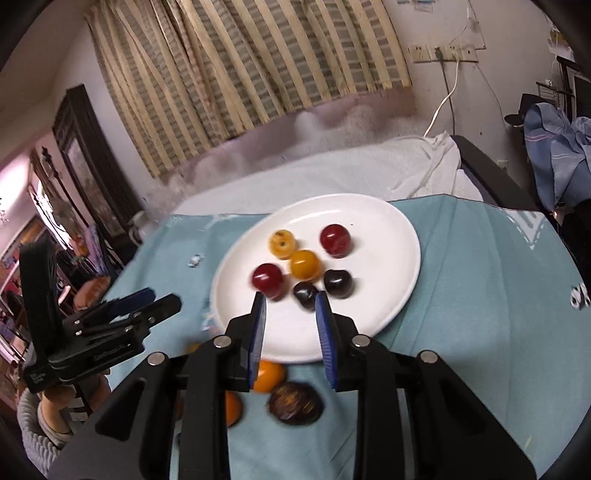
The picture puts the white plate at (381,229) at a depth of twenty-eight centimetres.
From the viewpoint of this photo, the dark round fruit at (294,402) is fifteen centimetres away.
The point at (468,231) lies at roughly twenty centimetres from the camera.
